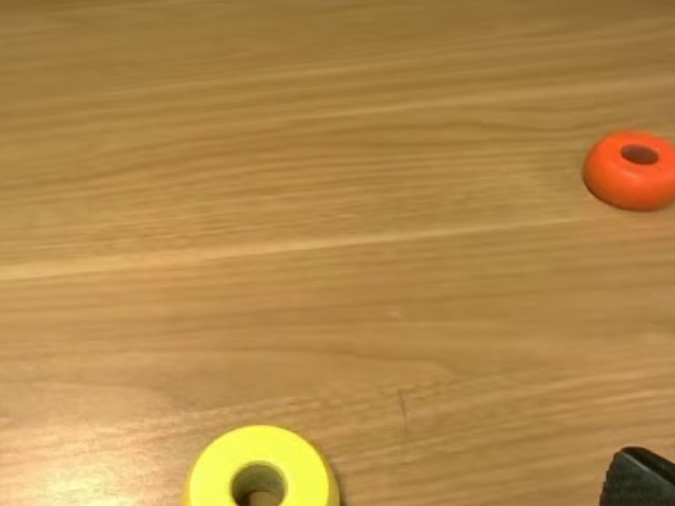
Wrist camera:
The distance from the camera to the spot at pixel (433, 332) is 28 centimeters.
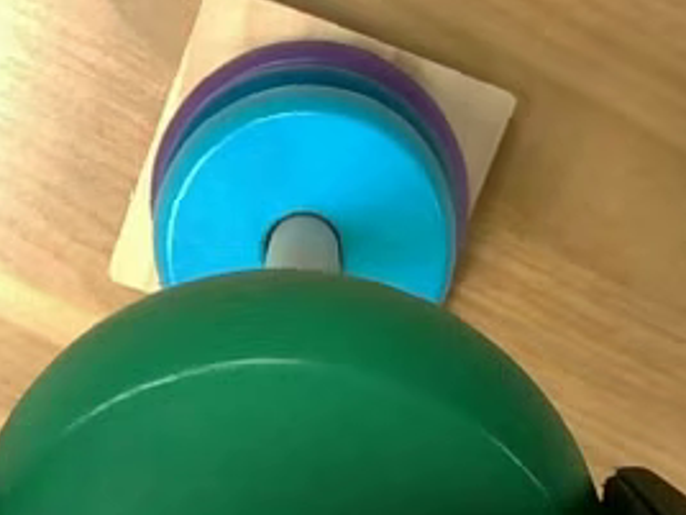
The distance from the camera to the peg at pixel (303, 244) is 19 centimeters.
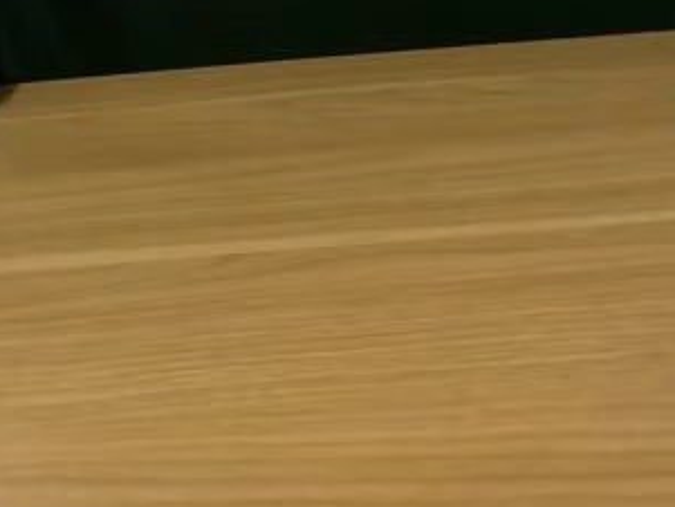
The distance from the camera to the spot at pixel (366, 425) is 32 centimeters.
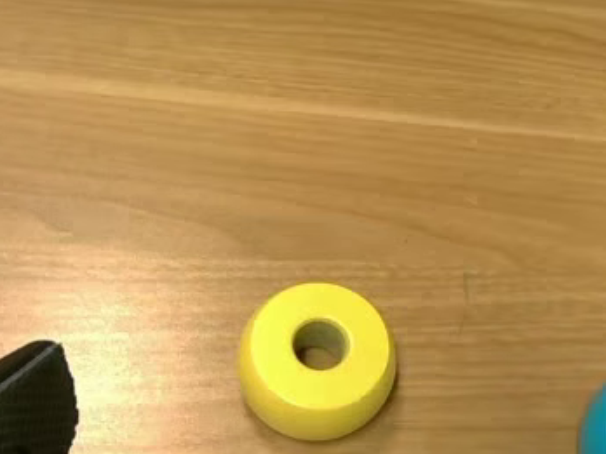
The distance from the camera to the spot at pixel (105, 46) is 32 centimeters.
